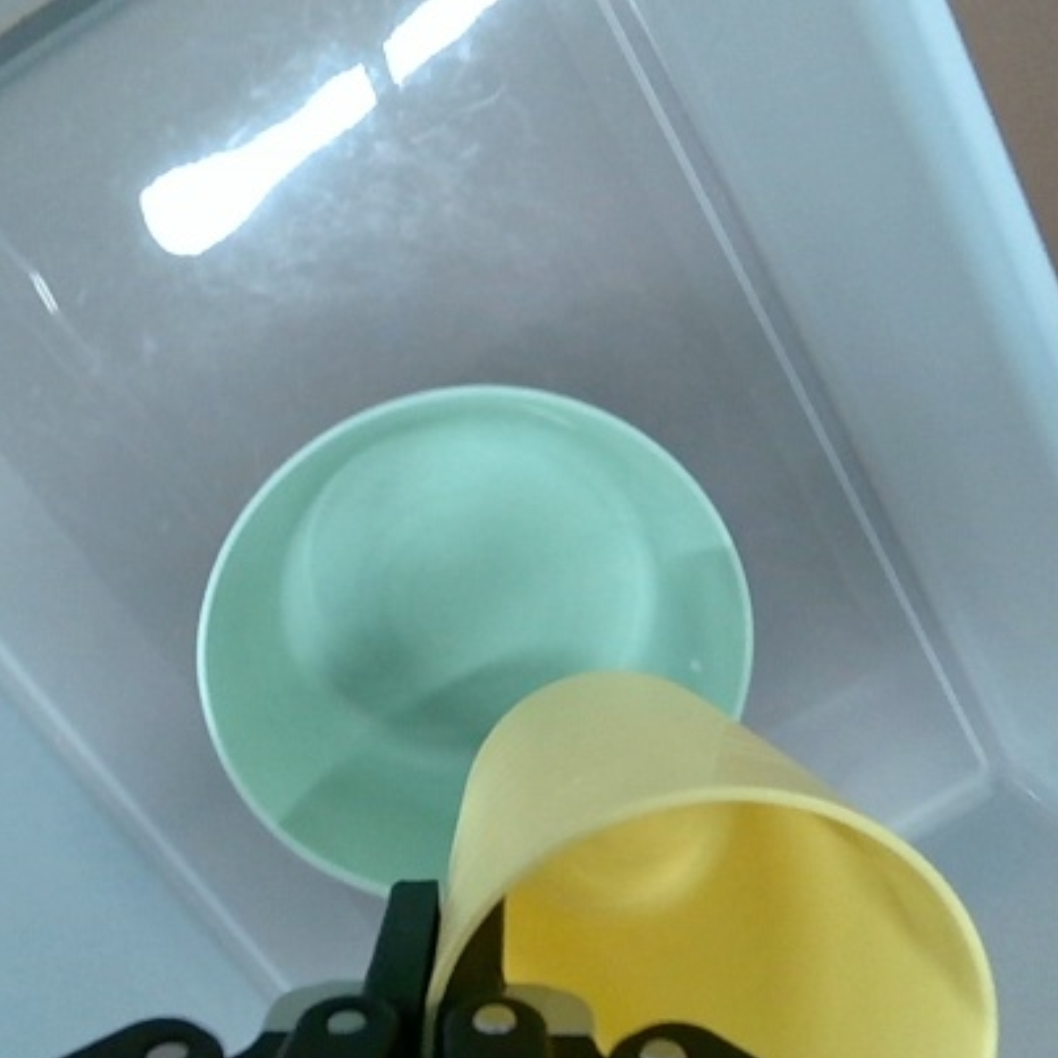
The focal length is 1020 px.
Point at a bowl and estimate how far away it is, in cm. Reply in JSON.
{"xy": [450, 613], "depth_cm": 26.4}
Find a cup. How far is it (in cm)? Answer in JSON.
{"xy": [710, 941], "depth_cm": 20.2}
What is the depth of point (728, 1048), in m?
0.112
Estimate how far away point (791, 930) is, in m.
0.186
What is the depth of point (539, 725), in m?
0.186
